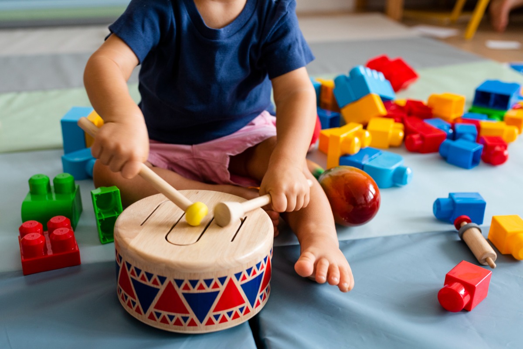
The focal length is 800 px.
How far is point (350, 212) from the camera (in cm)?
98.9
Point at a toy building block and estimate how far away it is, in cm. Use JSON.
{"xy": [382, 168], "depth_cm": 112.6}
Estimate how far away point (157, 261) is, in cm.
79.7
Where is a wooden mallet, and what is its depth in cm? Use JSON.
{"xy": [160, 184], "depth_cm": 84.6}
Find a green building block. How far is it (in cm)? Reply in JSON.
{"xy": [52, 199], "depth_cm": 99.9}
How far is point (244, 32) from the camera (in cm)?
103.3
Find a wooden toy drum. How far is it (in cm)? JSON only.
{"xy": [191, 264], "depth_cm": 79.3}
